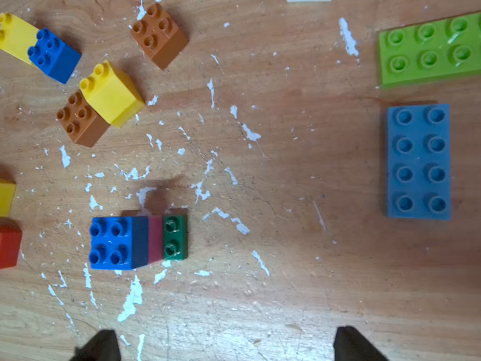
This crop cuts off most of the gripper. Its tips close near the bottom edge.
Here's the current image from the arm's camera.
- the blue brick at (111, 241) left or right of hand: left
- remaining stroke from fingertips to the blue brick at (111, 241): 8.0 cm
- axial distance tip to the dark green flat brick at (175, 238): 10.5 cm
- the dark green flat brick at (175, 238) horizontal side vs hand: left
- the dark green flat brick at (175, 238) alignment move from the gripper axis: left by 4.0 cm, down by 3.5 cm
